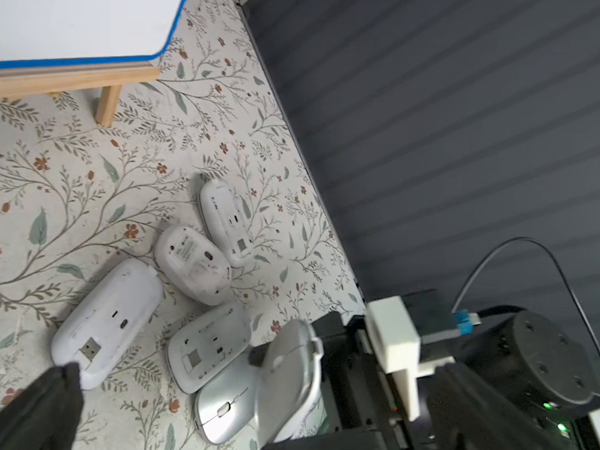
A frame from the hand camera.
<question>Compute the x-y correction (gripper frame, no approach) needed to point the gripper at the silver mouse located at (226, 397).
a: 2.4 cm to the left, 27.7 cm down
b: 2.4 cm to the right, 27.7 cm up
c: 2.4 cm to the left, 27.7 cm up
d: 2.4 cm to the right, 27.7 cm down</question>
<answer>a</answer>
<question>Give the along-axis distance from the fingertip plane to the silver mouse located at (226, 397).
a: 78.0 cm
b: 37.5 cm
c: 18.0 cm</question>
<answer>c</answer>
